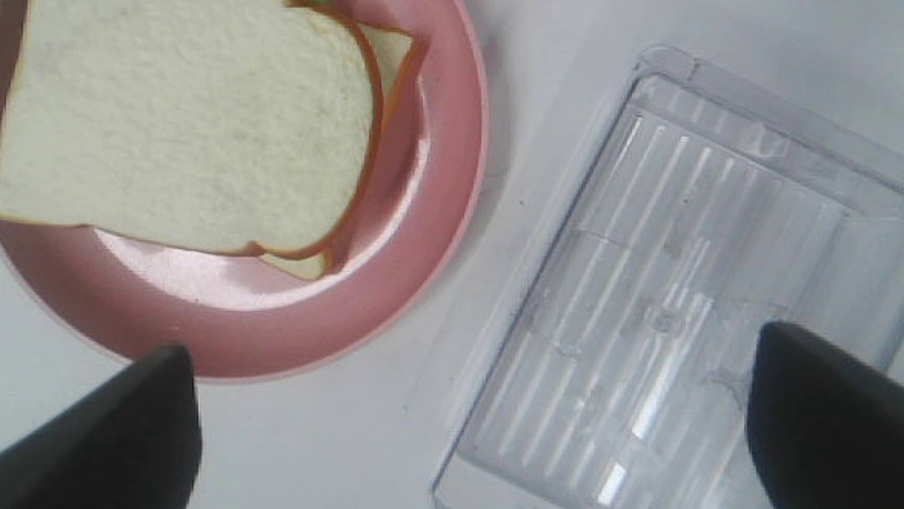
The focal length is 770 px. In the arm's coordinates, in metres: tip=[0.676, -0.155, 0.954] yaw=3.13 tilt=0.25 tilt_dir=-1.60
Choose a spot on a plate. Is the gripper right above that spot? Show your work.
Plate: pixel (432, 236)
Going straight down, the gripper lands at: (449, 216)
Error right in the picture ≈ -0.006 m
Error up in the picture ≈ -0.009 m
Picture right, in the arm's axes = (cos(yaw), sin(yaw)) = (cos(3.13), sin(3.13)) = (-1.000, 0.012)
Picture up, in the arm's axes = (-sin(yaw), cos(yaw)) = (-0.012, -1.000)
Move = error right * picture right + error up * picture up = -0.006 * (-1.000, 0.012) + (-0.009) * (-0.012, -1.000) = (0.006, 0.009) m
New position = tip + move = (0.676, -0.155) + (0.006, 0.009) = (0.682, -0.146) m
Length of the move = sqrt(0.006^2 + 0.009^2) = 0.011 m
Lined up (within 0.02 m)? 0.011 < 0.02, so yes
